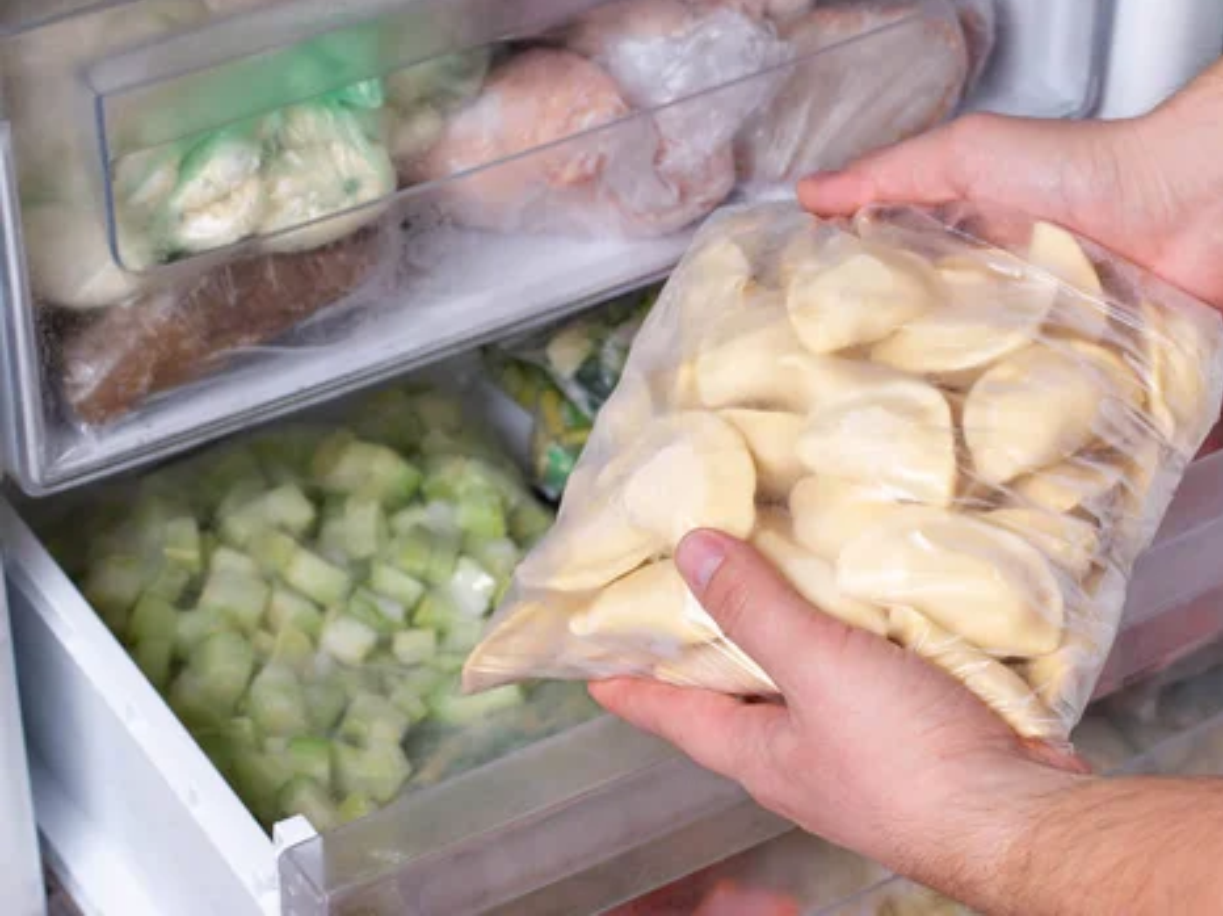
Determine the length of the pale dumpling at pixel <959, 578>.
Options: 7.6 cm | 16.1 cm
7.6 cm

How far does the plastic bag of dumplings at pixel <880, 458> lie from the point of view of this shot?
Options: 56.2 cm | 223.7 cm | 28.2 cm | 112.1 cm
112.1 cm

